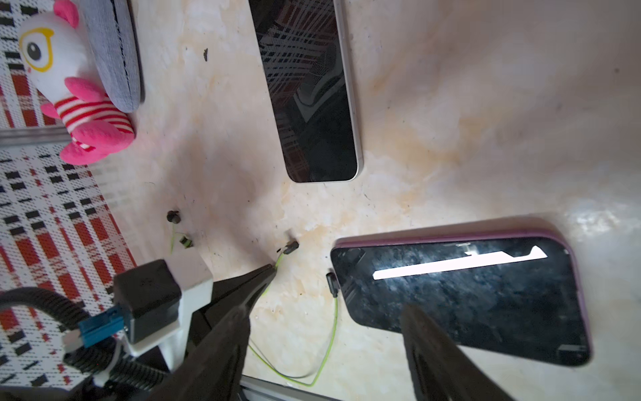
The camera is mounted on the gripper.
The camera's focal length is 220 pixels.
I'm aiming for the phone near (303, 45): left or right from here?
left
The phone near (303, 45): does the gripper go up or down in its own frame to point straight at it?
up
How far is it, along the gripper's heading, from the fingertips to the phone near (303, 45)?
0.122 m
